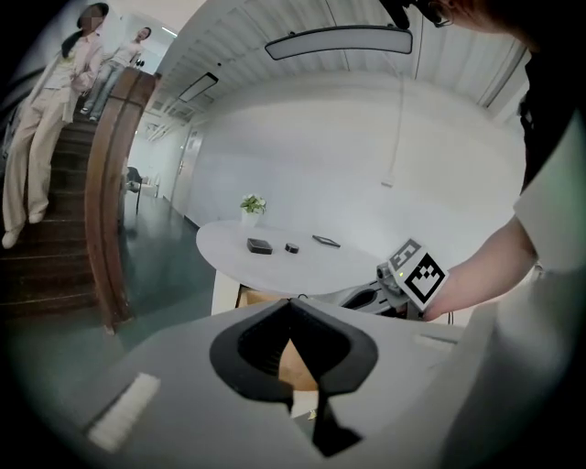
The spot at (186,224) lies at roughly 217 centimetres from the camera.
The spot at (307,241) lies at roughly 72 centimetres from the camera.
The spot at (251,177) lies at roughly 153 centimetres from the camera.
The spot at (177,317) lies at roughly 71 centimetres from the camera.
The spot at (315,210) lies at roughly 120 centimetres from the camera.
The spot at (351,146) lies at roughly 103 centimetres from the camera.
